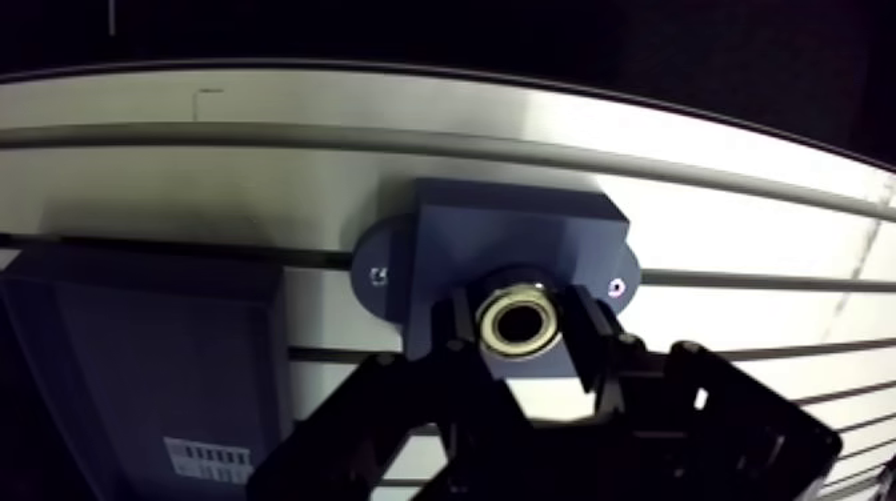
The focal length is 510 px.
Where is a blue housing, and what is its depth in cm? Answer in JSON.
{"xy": [514, 233], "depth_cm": 16.9}
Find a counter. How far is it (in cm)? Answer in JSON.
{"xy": [200, 167], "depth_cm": 17.4}
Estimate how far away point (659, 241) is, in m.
0.206
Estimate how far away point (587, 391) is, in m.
0.149
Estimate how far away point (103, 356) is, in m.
0.209
